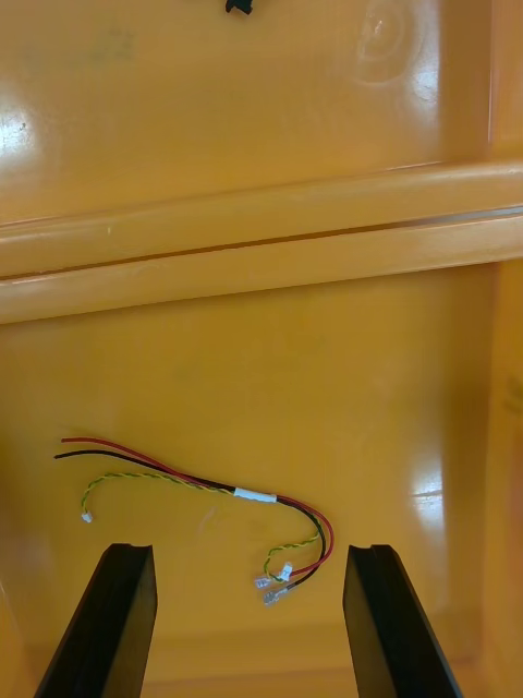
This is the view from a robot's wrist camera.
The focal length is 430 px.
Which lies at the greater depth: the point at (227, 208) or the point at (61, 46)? the point at (61, 46)
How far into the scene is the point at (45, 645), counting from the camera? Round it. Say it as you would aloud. twenty-nine centimetres
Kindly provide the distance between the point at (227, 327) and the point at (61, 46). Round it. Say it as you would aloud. fourteen centimetres
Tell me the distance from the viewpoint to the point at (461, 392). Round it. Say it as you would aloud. twenty-three centimetres
